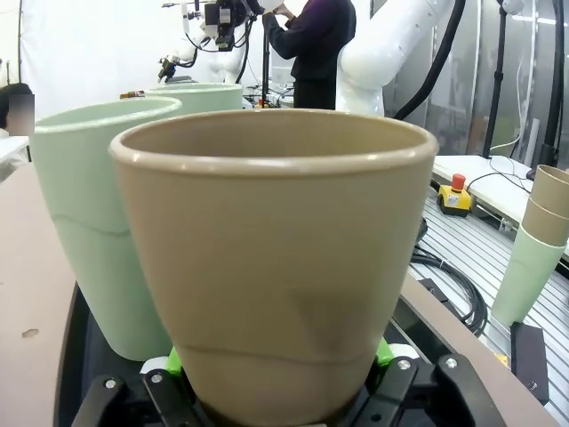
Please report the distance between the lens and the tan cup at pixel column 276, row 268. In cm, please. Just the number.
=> 5.7
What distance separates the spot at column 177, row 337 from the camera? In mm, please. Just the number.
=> 78
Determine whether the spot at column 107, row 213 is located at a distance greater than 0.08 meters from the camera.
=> yes
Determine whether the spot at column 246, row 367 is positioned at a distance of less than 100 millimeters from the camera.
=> yes
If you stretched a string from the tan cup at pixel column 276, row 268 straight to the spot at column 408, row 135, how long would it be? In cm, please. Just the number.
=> 5.4
